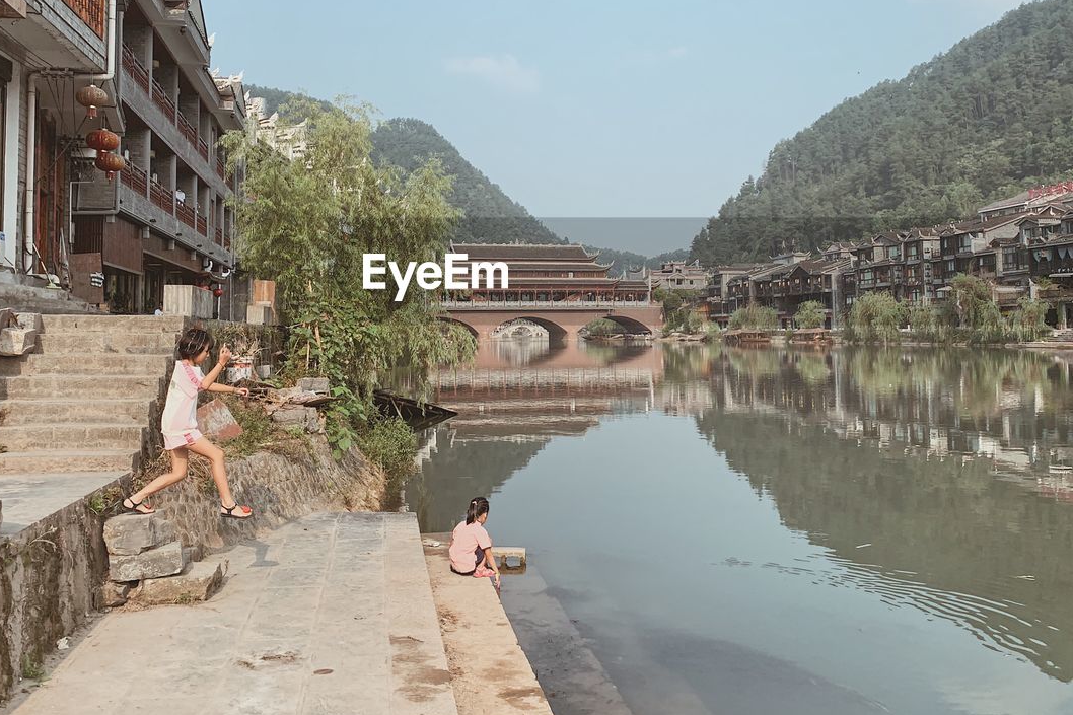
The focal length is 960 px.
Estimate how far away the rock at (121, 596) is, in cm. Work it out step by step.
Endpoints: (101, 588), (135, 588)
True size ≈ 19.2 cm
Size in the image = 135 - 101 = 34 px
Distance = focal length × true size / size in the image = 960 × 19.2 / 34 = 542.1 cm
